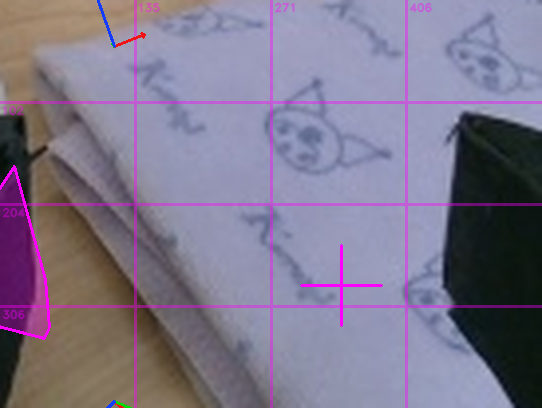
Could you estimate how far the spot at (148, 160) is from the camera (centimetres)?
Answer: 19.2
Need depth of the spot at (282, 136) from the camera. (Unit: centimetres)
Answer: 20.8
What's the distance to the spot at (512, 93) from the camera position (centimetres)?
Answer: 23.2
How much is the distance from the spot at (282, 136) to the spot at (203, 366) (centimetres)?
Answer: 5.8
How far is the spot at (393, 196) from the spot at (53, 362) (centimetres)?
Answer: 8.6
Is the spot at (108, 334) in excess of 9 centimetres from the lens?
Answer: yes
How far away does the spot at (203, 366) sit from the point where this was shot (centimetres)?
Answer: 18.5
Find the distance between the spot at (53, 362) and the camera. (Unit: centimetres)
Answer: 19.1
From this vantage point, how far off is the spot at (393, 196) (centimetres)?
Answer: 20.5
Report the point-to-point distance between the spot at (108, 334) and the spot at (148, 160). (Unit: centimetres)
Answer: 4.1
